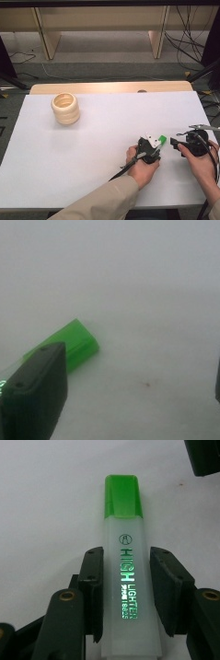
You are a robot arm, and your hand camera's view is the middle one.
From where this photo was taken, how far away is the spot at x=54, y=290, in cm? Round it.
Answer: It's 19 cm away.
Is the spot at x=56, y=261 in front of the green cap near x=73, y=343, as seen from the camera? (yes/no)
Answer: No
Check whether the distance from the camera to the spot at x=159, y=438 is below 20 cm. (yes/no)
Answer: Yes
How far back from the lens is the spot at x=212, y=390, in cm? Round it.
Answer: I'd estimate 13 cm.
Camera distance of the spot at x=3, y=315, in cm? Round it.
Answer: About 19 cm from the camera.
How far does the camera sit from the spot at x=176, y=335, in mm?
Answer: That's 151 mm.
